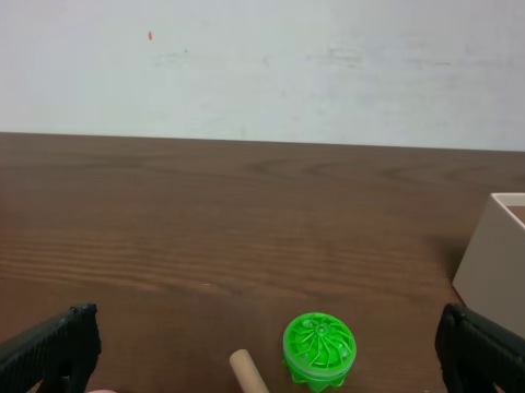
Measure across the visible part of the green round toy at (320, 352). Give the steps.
Actual span ≈ 4.8 cm
Edges: (284, 334), (350, 367)
Apparent span = sqrt((350 - 284)^2 + (367 - 334)^2) = 74 px
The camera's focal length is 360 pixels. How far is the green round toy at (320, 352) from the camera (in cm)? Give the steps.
Depth = focal length * actual span / apparent span = 360 * 4.8 / 74 = 23.4 cm
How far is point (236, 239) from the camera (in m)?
0.384
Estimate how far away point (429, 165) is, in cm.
54.9
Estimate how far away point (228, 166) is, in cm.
53.1
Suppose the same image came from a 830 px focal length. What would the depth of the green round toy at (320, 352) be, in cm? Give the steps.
Depth = focal length * actual span / apparent span = 830 * 4.8 / 74 = 53.8 cm
